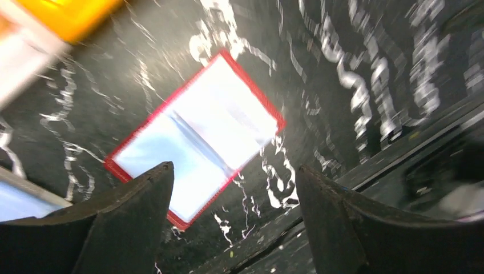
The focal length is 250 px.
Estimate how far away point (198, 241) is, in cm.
26.4
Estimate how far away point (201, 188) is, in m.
0.248
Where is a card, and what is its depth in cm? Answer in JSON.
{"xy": [209, 129], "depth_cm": 24.3}
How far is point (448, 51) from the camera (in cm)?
33.9
